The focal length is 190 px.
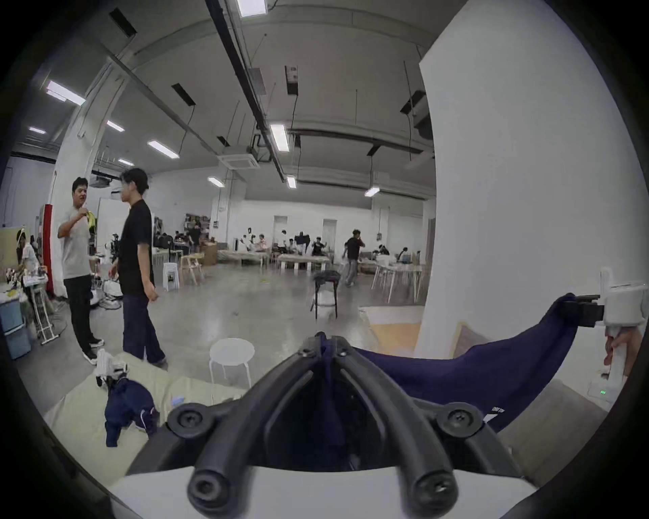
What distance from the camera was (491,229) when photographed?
0.700 metres

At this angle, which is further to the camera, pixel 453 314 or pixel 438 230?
pixel 438 230

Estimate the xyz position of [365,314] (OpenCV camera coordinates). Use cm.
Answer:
(68.3, 91.4, 313.8)

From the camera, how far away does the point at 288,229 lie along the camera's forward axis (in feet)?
23.536

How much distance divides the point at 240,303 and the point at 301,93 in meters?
5.401

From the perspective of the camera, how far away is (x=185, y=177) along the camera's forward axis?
6.305 m

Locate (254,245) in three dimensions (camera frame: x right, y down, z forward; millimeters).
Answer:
(-2667, -548, 6992)

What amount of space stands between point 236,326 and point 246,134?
6.165 meters

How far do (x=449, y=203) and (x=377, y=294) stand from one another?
367.6cm

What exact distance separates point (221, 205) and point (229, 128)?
302.8 centimetres

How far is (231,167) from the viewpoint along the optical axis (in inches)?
189.05

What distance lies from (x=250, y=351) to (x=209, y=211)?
24.142 feet

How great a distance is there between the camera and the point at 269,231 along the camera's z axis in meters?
7.058

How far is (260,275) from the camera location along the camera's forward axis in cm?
550.2

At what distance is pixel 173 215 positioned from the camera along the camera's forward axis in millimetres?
6226

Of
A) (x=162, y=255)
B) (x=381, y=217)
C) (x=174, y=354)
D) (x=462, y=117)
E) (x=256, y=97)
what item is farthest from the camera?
(x=381, y=217)

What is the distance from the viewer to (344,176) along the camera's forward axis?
7533 mm

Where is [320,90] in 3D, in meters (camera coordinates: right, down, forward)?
(-0.106, -4.490, 3.783)

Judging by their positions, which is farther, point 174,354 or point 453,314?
point 174,354

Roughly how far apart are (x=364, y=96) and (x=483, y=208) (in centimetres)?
514.7

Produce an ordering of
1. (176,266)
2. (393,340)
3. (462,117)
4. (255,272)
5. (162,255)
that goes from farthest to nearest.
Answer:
(255,272), (162,255), (176,266), (393,340), (462,117)

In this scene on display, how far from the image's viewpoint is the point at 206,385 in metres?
0.693

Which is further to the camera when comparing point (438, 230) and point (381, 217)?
point (381, 217)
